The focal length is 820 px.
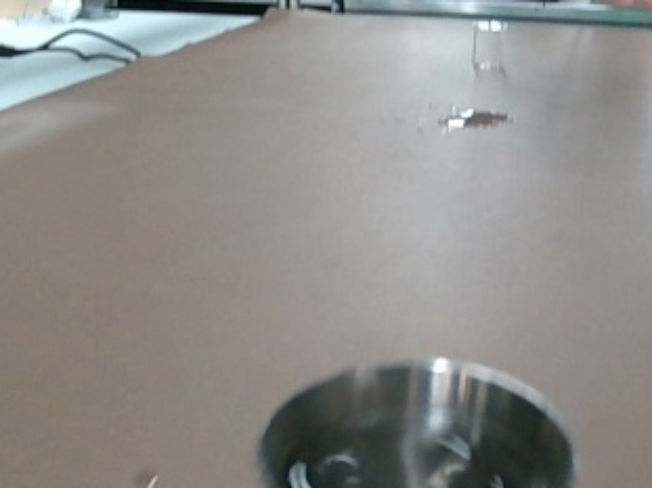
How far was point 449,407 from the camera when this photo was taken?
164 mm

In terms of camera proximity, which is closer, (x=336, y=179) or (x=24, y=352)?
(x=24, y=352)

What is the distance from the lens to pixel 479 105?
93.7 cm

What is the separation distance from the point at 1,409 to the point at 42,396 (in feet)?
0.055

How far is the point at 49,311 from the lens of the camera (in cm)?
43.5

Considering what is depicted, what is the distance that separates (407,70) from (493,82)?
0.147 meters

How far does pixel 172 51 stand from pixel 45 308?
93.6 cm

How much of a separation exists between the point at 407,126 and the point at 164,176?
0.909 ft

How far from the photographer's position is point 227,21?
5.791ft

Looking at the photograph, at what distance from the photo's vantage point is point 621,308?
16.97 inches

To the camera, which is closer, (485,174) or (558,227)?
(558,227)

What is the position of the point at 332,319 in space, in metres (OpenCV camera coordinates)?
(0.004, 0.039, 0.421)

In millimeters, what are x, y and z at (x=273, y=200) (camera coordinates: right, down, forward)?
(-37, -32, 604)

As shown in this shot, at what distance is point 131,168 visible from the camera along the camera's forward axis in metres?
0.679

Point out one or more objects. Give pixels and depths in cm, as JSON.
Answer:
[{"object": "jigger", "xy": [418, 466], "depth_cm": 16.0}]

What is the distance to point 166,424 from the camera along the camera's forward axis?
33.4 cm

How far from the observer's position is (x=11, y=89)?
3.405 feet

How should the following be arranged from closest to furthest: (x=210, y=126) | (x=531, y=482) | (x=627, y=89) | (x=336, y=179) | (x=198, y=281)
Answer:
1. (x=531, y=482)
2. (x=198, y=281)
3. (x=336, y=179)
4. (x=210, y=126)
5. (x=627, y=89)
